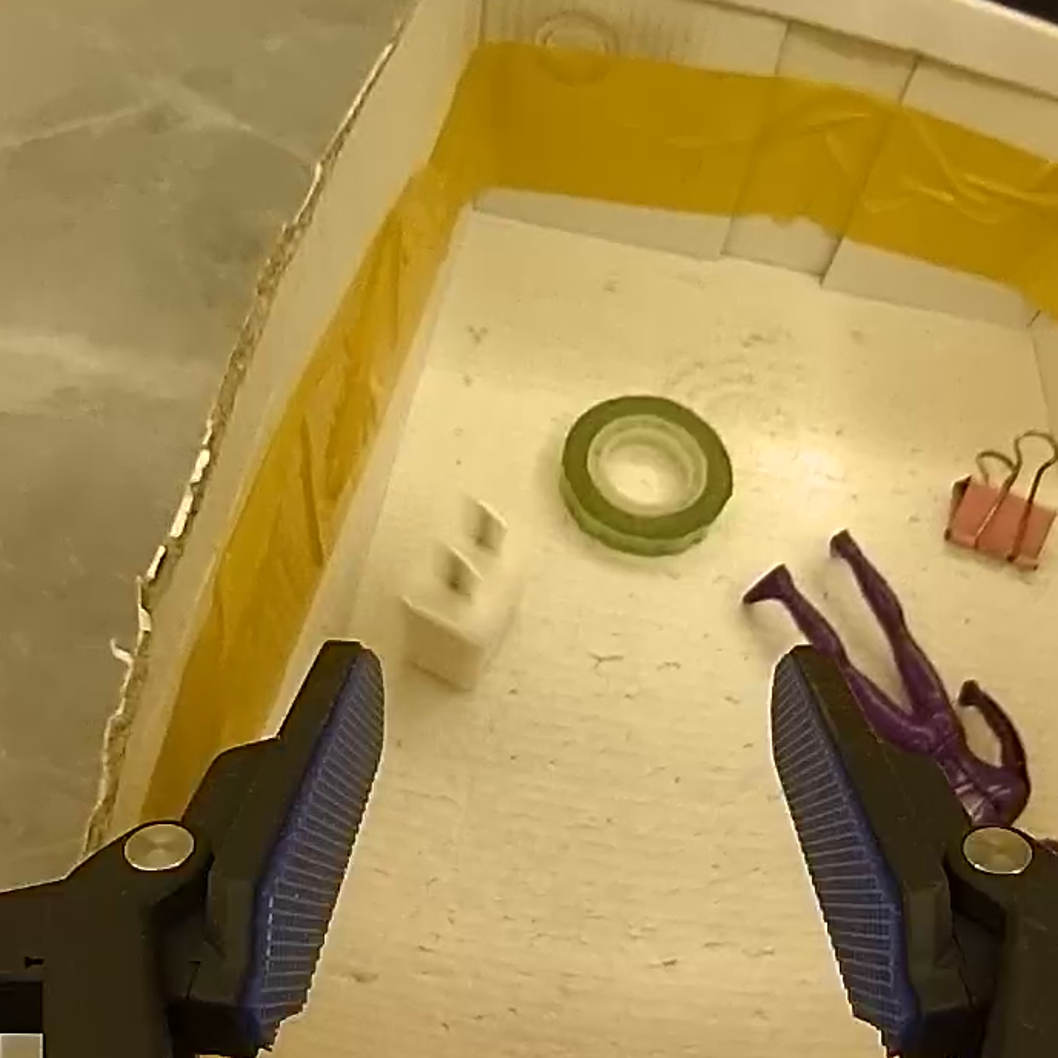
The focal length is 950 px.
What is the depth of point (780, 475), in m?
0.276
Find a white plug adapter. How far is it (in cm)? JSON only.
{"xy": [455, 609], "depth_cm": 20.2}
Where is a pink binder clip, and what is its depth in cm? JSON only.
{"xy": [1009, 509], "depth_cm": 26.5}
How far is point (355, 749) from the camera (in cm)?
10.4
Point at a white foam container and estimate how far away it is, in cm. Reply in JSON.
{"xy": [826, 14], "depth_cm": 24.2}
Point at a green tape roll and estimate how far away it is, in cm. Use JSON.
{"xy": [648, 468], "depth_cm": 26.7}
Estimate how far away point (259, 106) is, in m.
0.353
